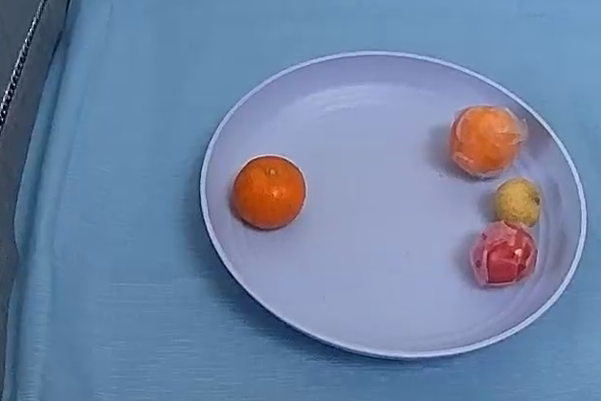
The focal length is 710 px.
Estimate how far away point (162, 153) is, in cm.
40.4
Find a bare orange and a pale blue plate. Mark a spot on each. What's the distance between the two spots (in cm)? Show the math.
Bare orange: pixel (267, 186), depth ≈ 35.4 cm
Pale blue plate: pixel (368, 272), depth ≈ 34.9 cm
Gap in the image plane ≈ 6.6 cm
Depth gap = 35.4 - 34.9 = 0.5 cm
Straight-line distance = √(gap in the image plane² + depth gap²) = √(6.6² + 0.5²) = 6.6 cm
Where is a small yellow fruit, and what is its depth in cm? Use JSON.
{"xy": [517, 203], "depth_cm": 34.3}
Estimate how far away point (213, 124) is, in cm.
41.7
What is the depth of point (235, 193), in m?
0.360
